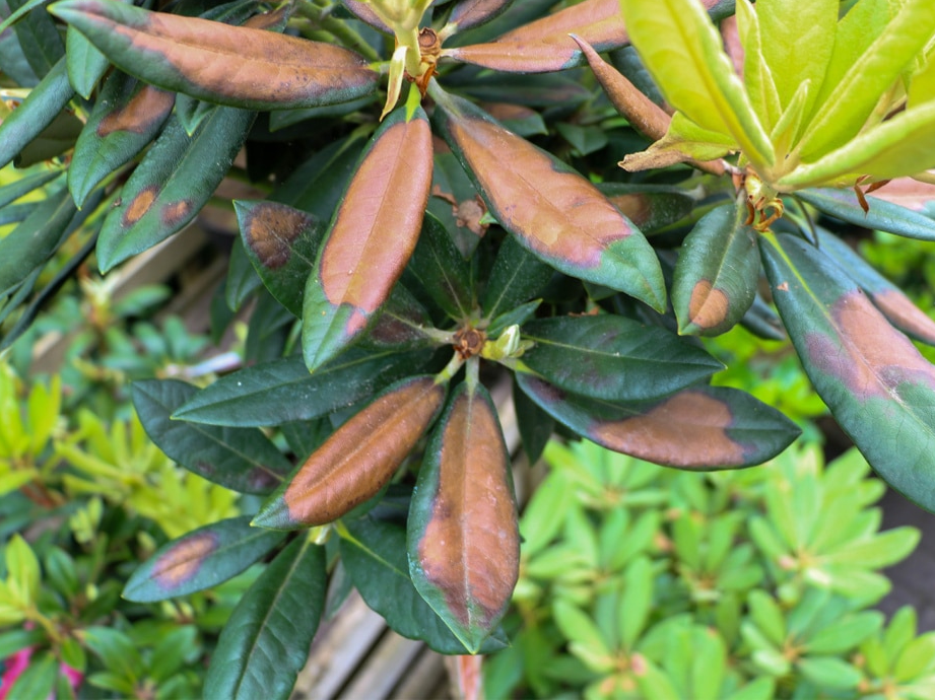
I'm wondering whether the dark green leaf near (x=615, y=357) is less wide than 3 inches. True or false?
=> true
